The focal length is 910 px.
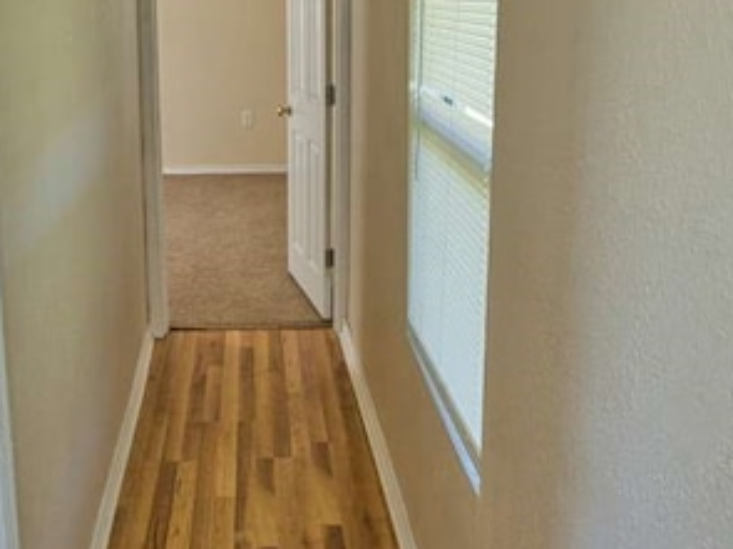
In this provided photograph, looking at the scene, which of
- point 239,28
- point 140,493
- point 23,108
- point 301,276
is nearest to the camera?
point 23,108

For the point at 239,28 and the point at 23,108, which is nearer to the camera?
the point at 23,108

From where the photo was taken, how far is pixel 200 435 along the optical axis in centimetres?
318

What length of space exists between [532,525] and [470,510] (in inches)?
17.0

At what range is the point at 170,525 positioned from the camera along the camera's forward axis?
8.72 feet

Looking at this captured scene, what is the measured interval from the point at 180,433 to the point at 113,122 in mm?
1113

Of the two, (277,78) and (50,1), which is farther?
(277,78)

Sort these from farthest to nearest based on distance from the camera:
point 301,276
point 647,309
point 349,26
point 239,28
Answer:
point 239,28 > point 301,276 > point 349,26 > point 647,309

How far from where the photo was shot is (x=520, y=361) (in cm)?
139

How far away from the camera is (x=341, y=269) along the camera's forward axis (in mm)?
3998

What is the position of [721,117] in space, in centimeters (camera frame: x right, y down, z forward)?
(29, -13, 79)

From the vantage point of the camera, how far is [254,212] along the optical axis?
6.11 m

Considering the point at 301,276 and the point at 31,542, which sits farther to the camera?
the point at 301,276

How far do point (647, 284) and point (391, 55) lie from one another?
6.03 feet

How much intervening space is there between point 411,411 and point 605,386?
4.63ft

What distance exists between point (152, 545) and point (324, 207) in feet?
6.08

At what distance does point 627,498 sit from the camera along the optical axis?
40.1 inches

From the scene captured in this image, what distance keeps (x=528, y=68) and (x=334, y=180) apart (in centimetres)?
260

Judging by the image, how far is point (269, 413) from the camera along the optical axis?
11.0ft

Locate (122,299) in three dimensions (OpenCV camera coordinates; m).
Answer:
(-0.84, 0.08, 3.07)

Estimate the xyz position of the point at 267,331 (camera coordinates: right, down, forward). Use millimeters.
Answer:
(-457, 254, 4110)

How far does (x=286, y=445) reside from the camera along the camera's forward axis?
10.3 ft

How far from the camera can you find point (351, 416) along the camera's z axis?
11.0 feet
